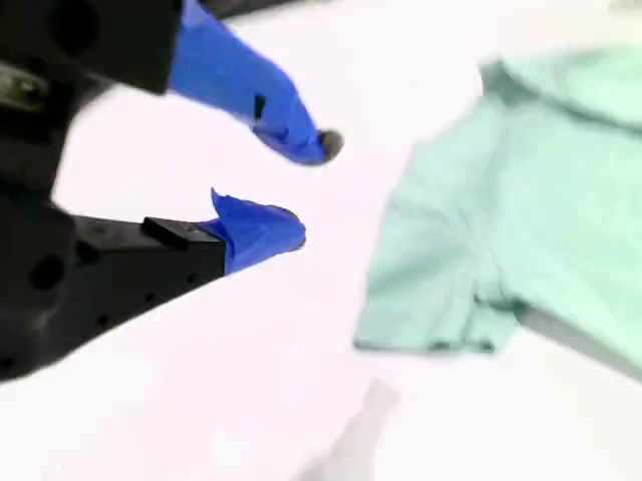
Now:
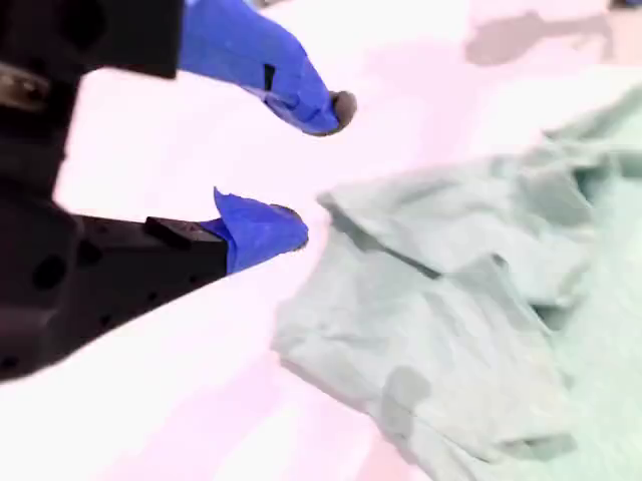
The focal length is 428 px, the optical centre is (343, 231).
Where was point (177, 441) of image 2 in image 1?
[242, 312]
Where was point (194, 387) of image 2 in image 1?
[265, 271]
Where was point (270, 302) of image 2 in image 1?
[351, 205]
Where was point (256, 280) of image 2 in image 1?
[338, 188]
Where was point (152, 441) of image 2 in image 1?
[218, 312]
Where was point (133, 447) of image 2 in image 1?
[199, 317]
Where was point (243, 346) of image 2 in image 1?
[318, 239]
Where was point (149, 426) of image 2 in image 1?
[217, 301]
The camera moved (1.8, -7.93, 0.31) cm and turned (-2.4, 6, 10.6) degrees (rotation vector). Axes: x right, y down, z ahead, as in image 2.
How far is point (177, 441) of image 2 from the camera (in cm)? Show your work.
Match in image 1: (242, 312)
Lens distortion: too large to triangulate
Estimated depth ≈ 26.2 cm
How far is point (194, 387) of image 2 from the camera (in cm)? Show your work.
Match in image 1: (265, 271)
Lens distortion: too large to triangulate
Estimated depth ≈ 27.7 cm
